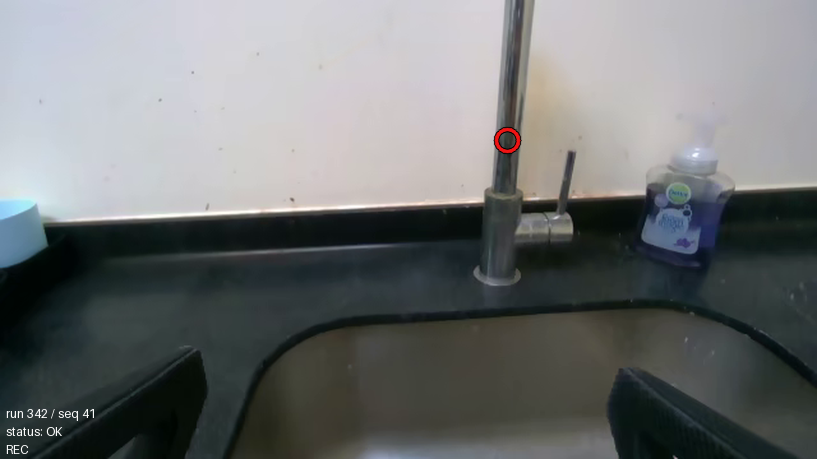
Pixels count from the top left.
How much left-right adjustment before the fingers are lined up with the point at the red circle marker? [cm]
9.3 right
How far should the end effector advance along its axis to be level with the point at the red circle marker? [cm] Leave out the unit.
33.9
